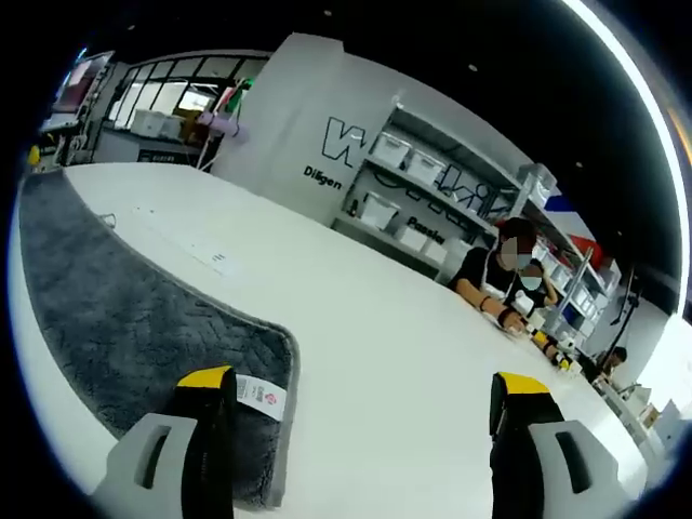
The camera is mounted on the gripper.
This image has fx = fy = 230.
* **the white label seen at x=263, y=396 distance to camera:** 5 in
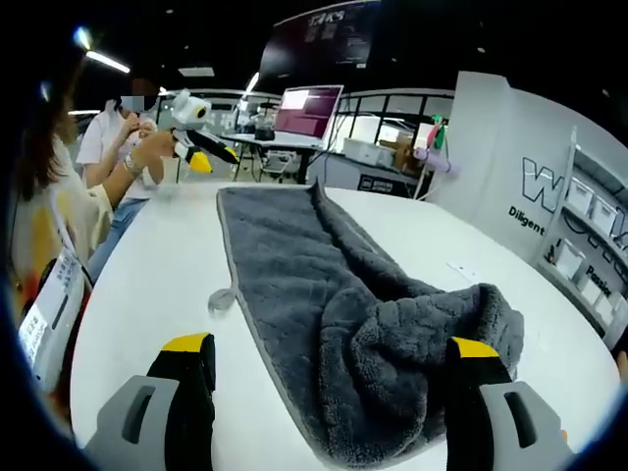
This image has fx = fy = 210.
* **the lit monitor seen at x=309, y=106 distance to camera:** 27 in
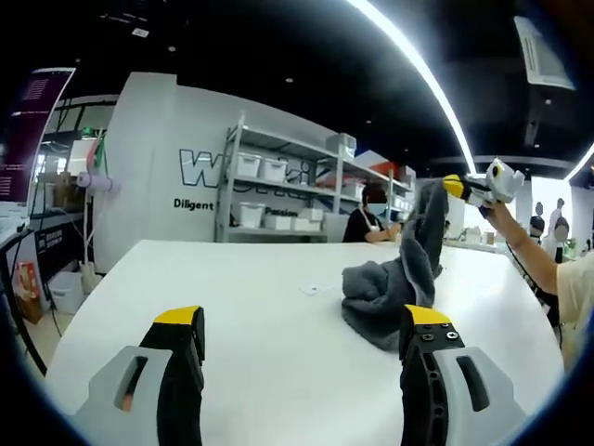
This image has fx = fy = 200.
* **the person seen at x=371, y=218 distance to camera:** 66 in
